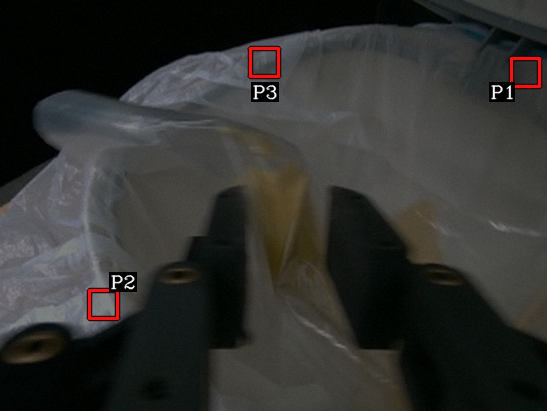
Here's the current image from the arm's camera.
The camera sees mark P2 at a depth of 119 millimetres.
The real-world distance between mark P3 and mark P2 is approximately 156 millimetres.
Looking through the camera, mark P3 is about 212 millimetres away.
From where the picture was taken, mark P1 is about 170 millimetres away.
